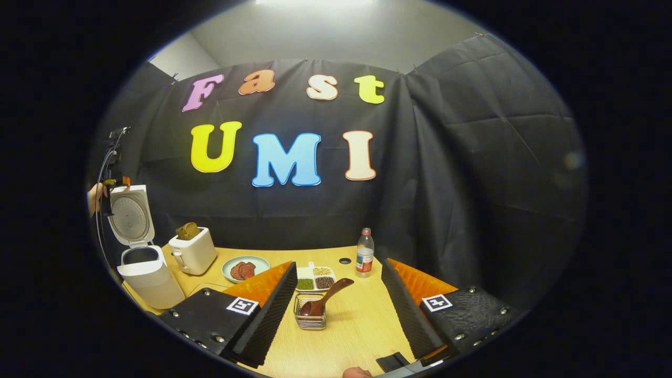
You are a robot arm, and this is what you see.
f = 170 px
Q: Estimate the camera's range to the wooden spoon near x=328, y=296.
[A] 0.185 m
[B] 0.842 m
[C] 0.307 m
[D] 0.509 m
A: [C]
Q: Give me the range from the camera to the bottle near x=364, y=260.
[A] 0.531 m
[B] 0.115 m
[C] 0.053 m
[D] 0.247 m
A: [A]
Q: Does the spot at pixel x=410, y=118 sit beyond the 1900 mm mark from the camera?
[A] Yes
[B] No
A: [B]
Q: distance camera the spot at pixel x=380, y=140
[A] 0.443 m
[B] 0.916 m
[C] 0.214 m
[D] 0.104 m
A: [B]
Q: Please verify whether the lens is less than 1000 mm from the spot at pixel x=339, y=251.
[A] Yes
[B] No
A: [A]
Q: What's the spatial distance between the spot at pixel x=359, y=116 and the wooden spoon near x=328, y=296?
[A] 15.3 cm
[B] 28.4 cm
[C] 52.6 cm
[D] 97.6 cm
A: [D]
